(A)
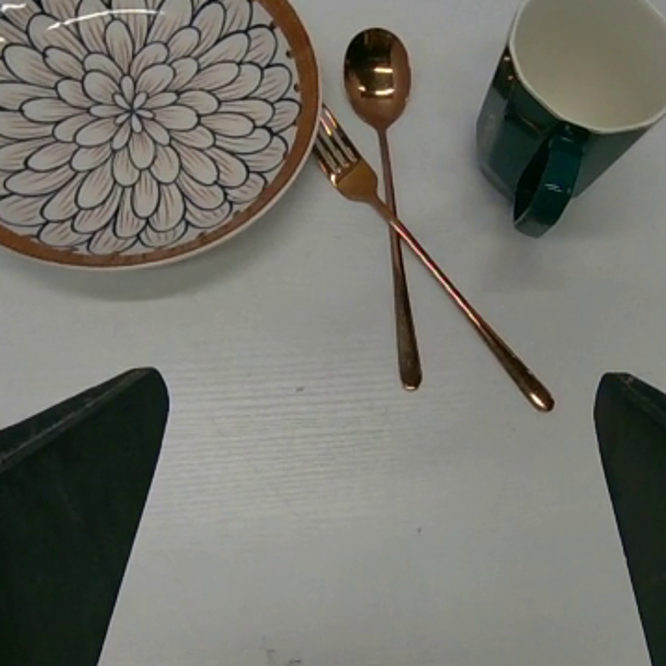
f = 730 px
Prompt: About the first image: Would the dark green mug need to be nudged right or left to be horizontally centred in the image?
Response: left

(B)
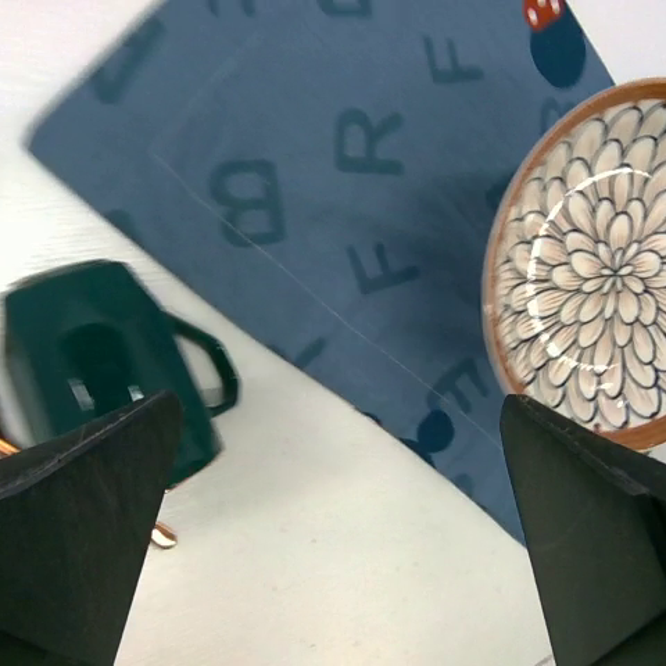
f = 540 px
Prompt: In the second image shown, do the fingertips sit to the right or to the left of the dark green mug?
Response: right

